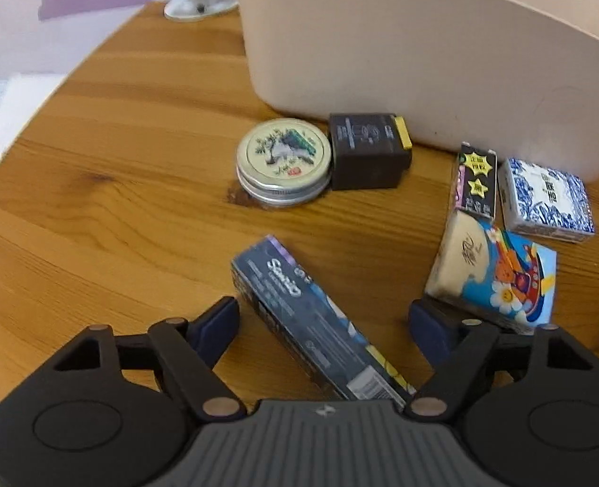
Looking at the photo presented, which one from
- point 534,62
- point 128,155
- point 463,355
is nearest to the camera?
point 463,355

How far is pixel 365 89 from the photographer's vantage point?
0.592 ft

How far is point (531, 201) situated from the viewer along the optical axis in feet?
0.563

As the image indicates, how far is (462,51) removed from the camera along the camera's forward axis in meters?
0.136

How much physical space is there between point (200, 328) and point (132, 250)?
9.1cm

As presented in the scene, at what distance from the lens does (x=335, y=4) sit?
13.5cm

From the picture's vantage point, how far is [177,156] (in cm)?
21.4

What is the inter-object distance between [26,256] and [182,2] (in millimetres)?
327

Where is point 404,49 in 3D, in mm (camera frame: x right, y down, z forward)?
(50, -94, 147)

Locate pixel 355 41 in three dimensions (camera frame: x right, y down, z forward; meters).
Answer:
(0.026, -0.099, 0.153)

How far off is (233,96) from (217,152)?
5.8cm

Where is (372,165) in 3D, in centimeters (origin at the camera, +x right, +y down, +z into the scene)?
(3.8, -4.1, 18.1)

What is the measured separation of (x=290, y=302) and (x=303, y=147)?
89mm

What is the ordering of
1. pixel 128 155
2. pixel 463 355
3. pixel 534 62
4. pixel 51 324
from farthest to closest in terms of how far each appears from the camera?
1. pixel 128 155
2. pixel 51 324
3. pixel 534 62
4. pixel 463 355

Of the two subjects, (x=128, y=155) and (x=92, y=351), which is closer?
(x=92, y=351)

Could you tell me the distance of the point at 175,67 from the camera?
0.868ft

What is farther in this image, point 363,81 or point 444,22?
point 363,81

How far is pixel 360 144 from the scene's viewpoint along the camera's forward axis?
0.177m

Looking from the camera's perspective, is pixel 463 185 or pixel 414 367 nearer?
pixel 414 367

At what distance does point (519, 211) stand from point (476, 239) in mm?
41

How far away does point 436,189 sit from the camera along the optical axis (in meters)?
0.202

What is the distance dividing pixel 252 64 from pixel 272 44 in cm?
3.1

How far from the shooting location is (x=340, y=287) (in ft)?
0.567
